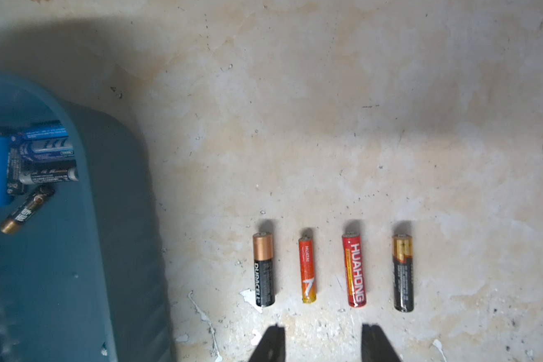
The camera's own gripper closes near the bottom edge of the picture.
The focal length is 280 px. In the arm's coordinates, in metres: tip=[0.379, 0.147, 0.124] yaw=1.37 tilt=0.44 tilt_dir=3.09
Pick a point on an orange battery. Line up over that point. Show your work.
Orange battery: pixel (306, 265)
Where the gripper would land: (326, 254)
Gap right in the image: about -0.014 m
Gap up in the image: about -0.006 m
Image right, in the arm's axes = (cos(yaw), sin(yaw)) = (cos(1.37), sin(1.37)) = (0.199, 0.980)
Image up, in the arm's axes = (-sin(yaw), cos(yaw)) = (-0.980, 0.199)
Move = gap right * image right + gap up * image up = -0.014 * (0.199, 0.980) + (-0.006) * (-0.980, 0.199) = (0.003, -0.015) m
New position = tip + move = (0.379, 0.147) + (0.003, -0.015) = (0.382, 0.132) m
Distance to move = sqrt(0.003^2 + (-0.015)^2) = 0.015 m
Lined up before moving (within 0.02 m)? 0.015 < 0.02, so yes
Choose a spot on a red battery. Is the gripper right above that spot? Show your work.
Red battery: pixel (354, 270)
Where the gripper would land: (326, 254)
Gap right in the image: about 0.020 m
Gap up in the image: about -0.007 m
Image right, in the arm's axes = (cos(yaw), sin(yaw)) = (cos(1.37), sin(1.37)) = (0.199, 0.980)
Image up, in the arm's axes = (-sin(yaw), cos(yaw)) = (-0.980, 0.199)
Move = gap right * image right + gap up * image up = 0.020 * (0.199, 0.980) + (-0.007) * (-0.980, 0.199) = (0.011, 0.018) m
New position = tip + move = (0.379, 0.147) + (0.011, 0.018) = (0.390, 0.165) m
Distance to move = sqrt(0.011^2 + 0.018^2) = 0.021 m
Lined up (within 0.02 m)? 0.021 >= 0.02, so no
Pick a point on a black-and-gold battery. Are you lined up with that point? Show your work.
Black-and-gold battery: pixel (403, 273)
Where the gripper would land: (326, 254)
Gap right in the image: about 0.053 m
Gap up in the image: about -0.009 m
Image right, in the arm's axes = (cos(yaw), sin(yaw)) = (cos(1.37), sin(1.37)) = (0.199, 0.980)
Image up, in the arm's axes = (-sin(yaw), cos(yaw)) = (-0.980, 0.199)
Move = gap right * image right + gap up * image up = 0.053 * (0.199, 0.980) + (-0.009) * (-0.980, 0.199) = (0.019, 0.050) m
New position = tip + move = (0.379, 0.147) + (0.019, 0.050) = (0.398, 0.197) m
Distance to move = sqrt(0.019^2 + 0.050^2) = 0.053 m
Lined up (within 0.02 m)? 0.053 >= 0.02, so no
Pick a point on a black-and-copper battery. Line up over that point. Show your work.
Black-and-copper battery: pixel (263, 269)
Where the gripper would land: (326, 254)
Gap right in the image: about -0.044 m
Gap up in the image: about -0.009 m
Image right, in the arm's axes = (cos(yaw), sin(yaw)) = (cos(1.37), sin(1.37)) = (0.199, 0.980)
Image up, in the arm's axes = (-sin(yaw), cos(yaw)) = (-0.980, 0.199)
Move = gap right * image right + gap up * image up = -0.044 * (0.199, 0.980) + (-0.009) * (-0.980, 0.199) = (0.000, -0.045) m
New position = tip + move = (0.379, 0.147) + (0.000, -0.045) = (0.379, 0.102) m
Distance to move = sqrt(0.000^2 + (-0.045)^2) = 0.045 m
Lined up before moving (within 0.02 m)? 0.045 >= 0.02, so no
